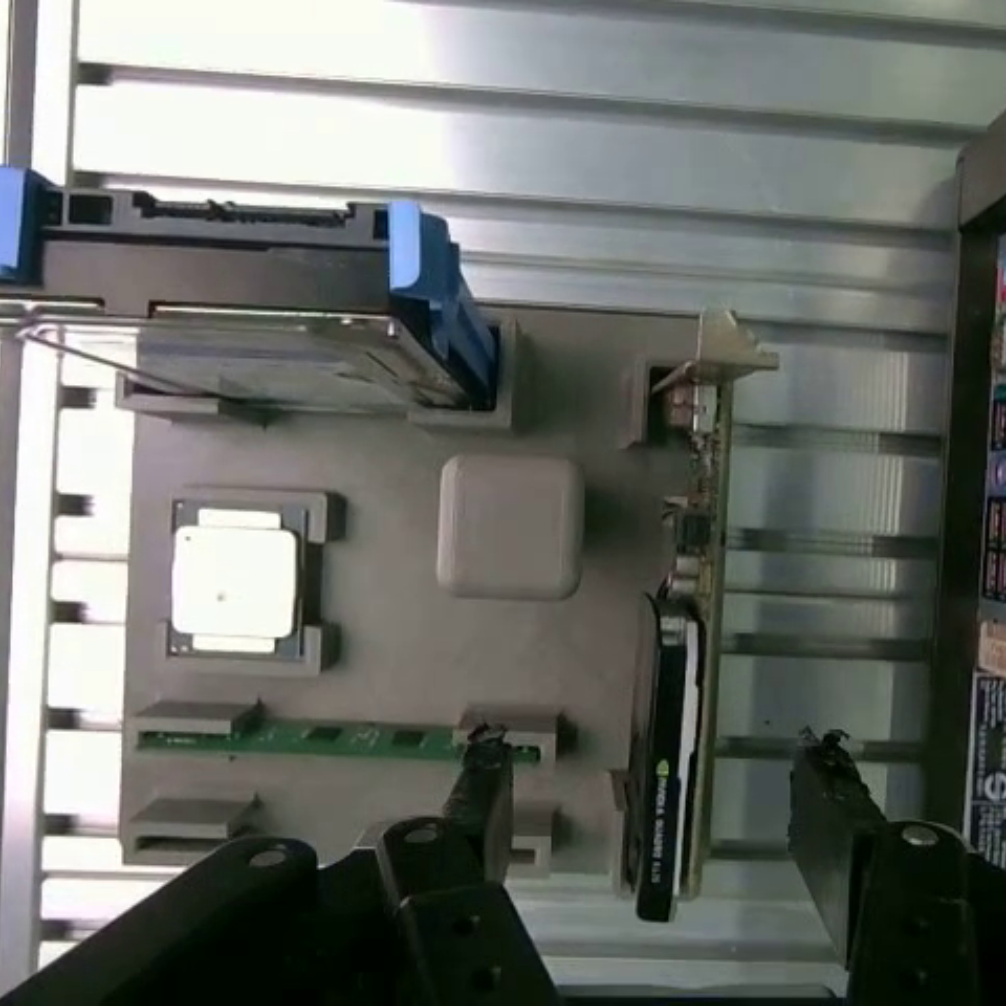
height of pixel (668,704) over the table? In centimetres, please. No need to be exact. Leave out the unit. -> 8
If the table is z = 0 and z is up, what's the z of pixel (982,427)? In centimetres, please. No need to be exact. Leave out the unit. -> 2
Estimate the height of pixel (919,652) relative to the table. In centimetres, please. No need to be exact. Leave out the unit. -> 0
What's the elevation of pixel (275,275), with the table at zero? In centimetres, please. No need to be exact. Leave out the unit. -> 16
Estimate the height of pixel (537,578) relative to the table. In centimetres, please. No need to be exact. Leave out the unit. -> 15
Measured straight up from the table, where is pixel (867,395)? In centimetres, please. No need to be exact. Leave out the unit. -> 0
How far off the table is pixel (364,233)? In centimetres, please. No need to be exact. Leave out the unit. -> 16
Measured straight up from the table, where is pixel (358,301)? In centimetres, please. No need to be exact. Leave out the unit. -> 16
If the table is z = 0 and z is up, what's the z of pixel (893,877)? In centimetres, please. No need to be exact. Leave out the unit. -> 22
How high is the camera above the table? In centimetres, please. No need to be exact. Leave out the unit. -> 31
